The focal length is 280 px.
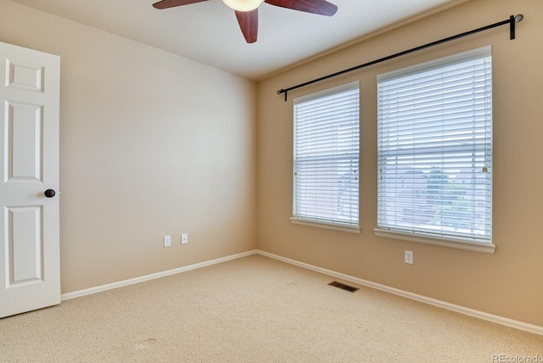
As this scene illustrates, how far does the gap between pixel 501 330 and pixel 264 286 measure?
193 centimetres

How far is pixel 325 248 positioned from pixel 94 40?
3.23 meters

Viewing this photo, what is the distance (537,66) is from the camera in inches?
77.5

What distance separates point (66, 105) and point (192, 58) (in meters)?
1.45

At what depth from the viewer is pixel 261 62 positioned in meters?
3.46

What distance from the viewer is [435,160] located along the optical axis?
242 cm

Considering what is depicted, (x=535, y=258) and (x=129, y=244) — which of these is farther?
(x=129, y=244)

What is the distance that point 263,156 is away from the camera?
13.4ft

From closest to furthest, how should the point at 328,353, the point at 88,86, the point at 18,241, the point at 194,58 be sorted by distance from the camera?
the point at 328,353 < the point at 18,241 < the point at 88,86 < the point at 194,58

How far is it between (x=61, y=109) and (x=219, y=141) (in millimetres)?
1698

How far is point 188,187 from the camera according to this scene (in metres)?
3.41

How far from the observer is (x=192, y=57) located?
10.9 feet

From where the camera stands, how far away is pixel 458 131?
2.28 metres

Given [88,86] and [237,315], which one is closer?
[237,315]

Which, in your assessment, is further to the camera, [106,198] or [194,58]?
[194,58]

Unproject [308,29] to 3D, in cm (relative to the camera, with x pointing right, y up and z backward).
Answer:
(36, 147, -269)

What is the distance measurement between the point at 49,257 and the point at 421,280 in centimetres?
324

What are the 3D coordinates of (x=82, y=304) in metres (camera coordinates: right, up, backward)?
(-1.64, -1.07, -2.42)

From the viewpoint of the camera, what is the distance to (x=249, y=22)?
2.06m

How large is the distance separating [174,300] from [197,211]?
1.21 metres

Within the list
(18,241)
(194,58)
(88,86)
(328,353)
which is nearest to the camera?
(328,353)

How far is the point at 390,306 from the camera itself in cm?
240

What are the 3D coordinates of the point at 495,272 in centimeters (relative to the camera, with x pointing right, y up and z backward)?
(172, -70, -213)
